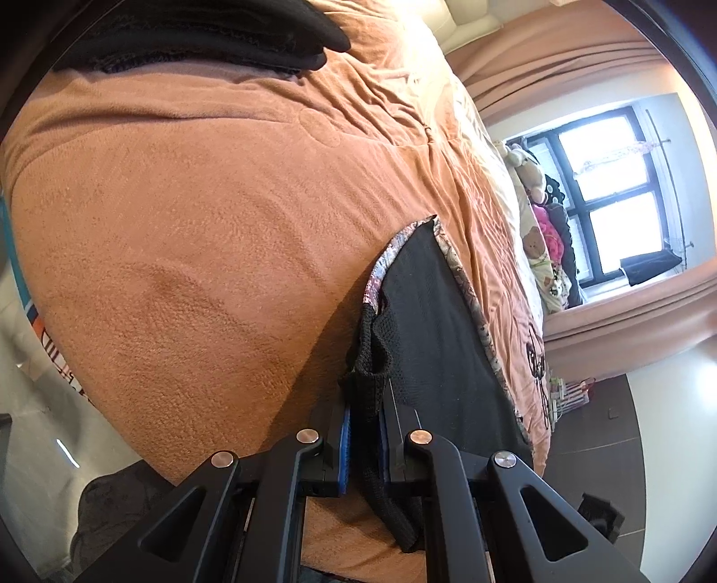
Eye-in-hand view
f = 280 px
Which sits in front relative to the camera, the surface at (184,260) or the surface at (576,451)?
A. the surface at (576,451) B. the surface at (184,260)
B.
Of the surface at (431,454) and the surface at (513,312), which one is farther from the camera?
A. the surface at (431,454) B. the surface at (513,312)
B.
Estimate how far from the lens the surface at (330,299) is.
A. 0.180 metres B. 0.632 metres C. 0.096 metres D. 0.337 metres
A.
Tell me how far into the scene the surface at (242,489) sits, measured from the camera.
A. 0.013 metres B. 0.123 metres C. 0.028 metres D. 0.059 metres
D.
Distance of the surface at (550,261) from the lens?
A. 2.678 metres B. 0.457 metres C. 0.824 metres D. 1.485 metres
D.
How long would a straight line from the surface at (576,451) to the surface at (242,489) be?
A. 1.197 metres B. 2.166 metres
B.
